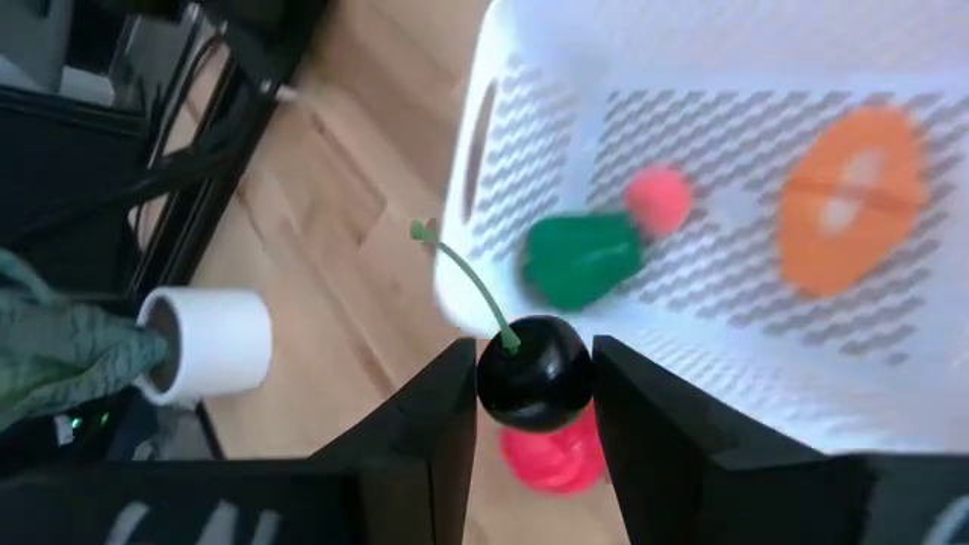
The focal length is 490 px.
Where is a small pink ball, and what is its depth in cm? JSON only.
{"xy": [657, 196], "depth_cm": 22.4}
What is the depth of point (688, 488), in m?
0.063
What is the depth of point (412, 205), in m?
0.340
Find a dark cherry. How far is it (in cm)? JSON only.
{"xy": [533, 373], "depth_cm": 10.1}
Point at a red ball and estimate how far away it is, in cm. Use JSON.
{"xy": [548, 459], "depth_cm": 23.2}
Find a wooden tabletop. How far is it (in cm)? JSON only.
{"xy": [356, 227], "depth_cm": 37.3}
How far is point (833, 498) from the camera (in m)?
0.040
